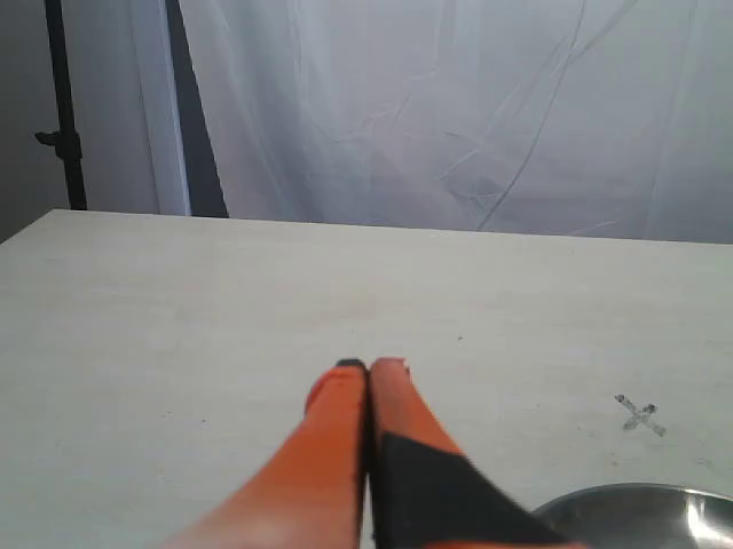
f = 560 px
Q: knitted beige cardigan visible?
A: nope
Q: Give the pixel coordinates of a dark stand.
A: x=63, y=108
